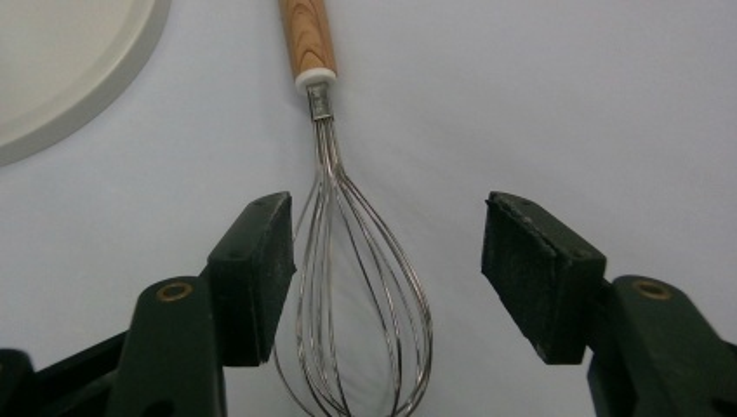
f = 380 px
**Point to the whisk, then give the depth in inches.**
348,261, 7 in

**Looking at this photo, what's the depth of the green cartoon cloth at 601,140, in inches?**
Can't see any green cartoon cloth

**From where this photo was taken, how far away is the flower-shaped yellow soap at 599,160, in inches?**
Not in view

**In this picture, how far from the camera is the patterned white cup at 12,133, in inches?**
No patterned white cup in view

